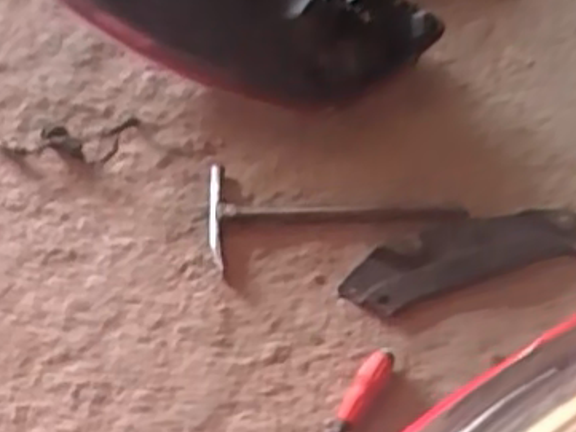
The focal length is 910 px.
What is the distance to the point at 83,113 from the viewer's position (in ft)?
4.278

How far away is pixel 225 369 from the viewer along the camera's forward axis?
3.536ft

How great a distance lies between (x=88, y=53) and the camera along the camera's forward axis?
1375 millimetres

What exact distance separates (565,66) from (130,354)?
0.726 metres

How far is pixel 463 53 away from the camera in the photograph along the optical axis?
1.307 meters

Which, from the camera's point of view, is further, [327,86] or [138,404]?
[327,86]

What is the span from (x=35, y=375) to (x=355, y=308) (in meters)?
0.393

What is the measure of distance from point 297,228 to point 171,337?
0.214 metres

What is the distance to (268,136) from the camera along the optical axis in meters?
1.265

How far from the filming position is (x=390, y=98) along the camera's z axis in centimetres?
124.6

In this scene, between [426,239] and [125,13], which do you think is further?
[125,13]

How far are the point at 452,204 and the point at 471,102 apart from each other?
0.168 m

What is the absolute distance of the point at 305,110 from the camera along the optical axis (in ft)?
4.215

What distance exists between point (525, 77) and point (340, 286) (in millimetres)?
423

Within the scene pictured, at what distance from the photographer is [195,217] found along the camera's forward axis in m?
1.192

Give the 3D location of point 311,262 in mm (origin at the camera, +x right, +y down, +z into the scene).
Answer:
(31, 59, 1152)

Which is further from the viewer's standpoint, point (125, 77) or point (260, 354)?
point (125, 77)

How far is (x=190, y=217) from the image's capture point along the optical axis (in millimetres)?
1195

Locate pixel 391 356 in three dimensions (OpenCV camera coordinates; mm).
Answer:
(124, 167, 1066)

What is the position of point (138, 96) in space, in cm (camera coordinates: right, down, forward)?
(-21.1, -16.8, 130.3)

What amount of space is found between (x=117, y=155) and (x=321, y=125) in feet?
0.929
